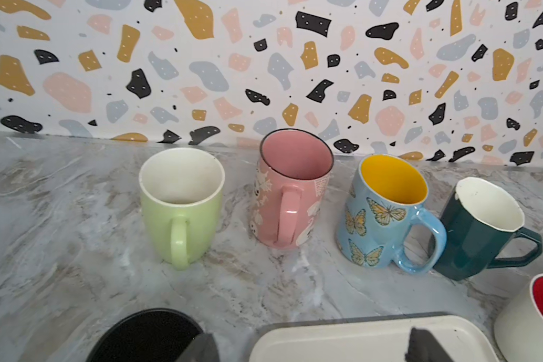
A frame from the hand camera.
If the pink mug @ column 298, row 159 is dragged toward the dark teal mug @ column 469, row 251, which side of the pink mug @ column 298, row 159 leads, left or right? right
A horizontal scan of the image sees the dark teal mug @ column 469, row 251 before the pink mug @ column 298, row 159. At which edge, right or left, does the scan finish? left
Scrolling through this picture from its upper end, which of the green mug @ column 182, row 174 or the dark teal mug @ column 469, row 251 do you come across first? the green mug
